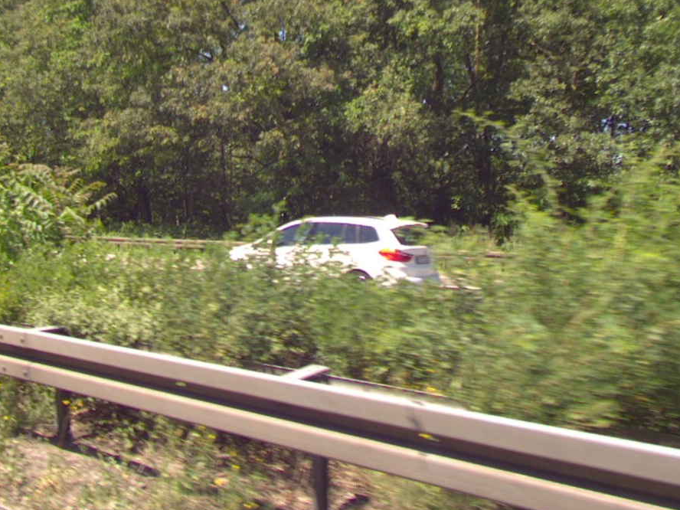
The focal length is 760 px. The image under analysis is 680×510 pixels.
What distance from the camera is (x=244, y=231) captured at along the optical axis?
16.9 feet

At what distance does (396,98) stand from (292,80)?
4007 millimetres

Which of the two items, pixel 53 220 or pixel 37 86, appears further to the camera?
pixel 37 86

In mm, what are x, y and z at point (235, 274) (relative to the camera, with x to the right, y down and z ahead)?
(-704, 126, 5076)

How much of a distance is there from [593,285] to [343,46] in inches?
1114

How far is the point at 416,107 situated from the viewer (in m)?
29.7

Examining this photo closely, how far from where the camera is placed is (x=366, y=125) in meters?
29.1

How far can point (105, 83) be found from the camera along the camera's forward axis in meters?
34.0

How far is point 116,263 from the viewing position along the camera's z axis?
5.56 m

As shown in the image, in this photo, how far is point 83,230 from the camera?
7253 mm

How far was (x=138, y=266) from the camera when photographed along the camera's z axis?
5632 millimetres

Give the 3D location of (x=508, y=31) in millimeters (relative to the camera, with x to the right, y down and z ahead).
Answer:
(7612, -9903, 35596)

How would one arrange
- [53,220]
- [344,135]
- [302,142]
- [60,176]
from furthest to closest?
1. [344,135]
2. [302,142]
3. [60,176]
4. [53,220]

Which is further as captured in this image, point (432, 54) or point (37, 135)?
point (37, 135)

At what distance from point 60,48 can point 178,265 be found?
146 ft

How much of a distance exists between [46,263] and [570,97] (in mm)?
30610

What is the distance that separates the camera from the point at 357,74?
30596 mm

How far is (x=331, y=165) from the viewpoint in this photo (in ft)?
104

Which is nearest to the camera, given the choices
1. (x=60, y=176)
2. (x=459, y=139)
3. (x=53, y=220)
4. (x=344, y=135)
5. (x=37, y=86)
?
(x=53, y=220)

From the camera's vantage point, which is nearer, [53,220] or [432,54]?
[53,220]

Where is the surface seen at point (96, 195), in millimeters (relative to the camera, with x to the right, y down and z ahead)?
(-2348, -550, 7129)

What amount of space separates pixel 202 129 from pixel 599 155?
17950 millimetres

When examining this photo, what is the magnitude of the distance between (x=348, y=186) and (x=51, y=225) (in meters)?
25.7
